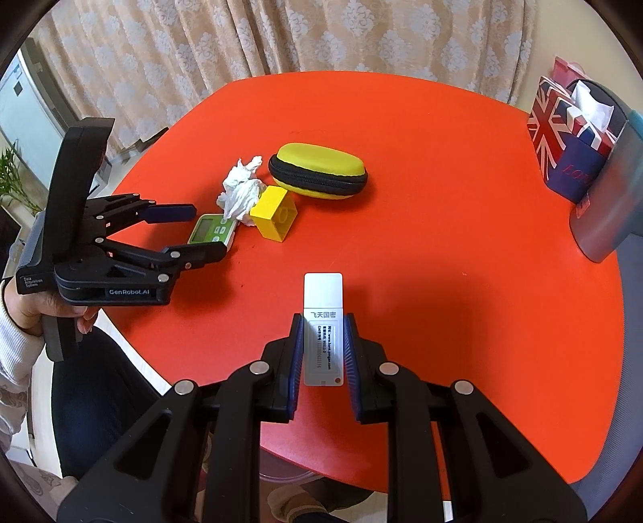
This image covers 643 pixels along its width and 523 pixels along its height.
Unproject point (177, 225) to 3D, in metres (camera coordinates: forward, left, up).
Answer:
(0.231, 0.154, 0.038)

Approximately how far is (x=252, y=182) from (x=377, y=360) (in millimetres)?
165

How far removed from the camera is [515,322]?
0.135m

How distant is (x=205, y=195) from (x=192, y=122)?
0.251m

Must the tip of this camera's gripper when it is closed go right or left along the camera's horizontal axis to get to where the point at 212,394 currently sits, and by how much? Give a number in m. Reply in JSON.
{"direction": "left", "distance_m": 0.039}

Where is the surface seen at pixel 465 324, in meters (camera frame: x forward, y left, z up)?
(0.144, -0.098, -0.044)

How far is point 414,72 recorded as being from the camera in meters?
0.816

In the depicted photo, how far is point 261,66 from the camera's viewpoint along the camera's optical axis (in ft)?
2.823

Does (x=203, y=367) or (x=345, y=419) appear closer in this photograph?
(x=345, y=419)

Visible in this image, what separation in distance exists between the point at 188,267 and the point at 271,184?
119 millimetres

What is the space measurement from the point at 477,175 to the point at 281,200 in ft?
0.636

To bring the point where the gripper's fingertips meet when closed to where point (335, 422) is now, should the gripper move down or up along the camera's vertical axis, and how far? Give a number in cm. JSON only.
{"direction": "down", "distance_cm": 6.3}

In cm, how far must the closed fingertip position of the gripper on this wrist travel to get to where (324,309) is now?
1.5

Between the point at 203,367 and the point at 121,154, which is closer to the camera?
the point at 203,367

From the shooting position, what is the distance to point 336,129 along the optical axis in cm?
26.5

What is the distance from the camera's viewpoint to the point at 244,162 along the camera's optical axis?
0.858 feet

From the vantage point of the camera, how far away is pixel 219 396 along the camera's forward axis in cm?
6.9

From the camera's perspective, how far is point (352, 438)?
0.122 metres

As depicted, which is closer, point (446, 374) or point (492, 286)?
point (446, 374)

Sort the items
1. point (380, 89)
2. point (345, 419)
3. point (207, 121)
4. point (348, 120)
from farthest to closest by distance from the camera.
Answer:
1. point (207, 121)
2. point (380, 89)
3. point (348, 120)
4. point (345, 419)

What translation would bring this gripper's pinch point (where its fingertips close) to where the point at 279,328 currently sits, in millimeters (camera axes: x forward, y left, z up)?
(35, 30, -10)

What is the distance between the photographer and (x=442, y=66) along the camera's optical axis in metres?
0.753

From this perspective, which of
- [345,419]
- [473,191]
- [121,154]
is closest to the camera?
[345,419]

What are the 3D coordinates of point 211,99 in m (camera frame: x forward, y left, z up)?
(0.410, 0.236, 0.347)

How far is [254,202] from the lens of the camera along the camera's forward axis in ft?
0.604

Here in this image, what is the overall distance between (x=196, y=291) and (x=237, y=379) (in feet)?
0.460

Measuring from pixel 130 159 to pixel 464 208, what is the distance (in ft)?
7.385
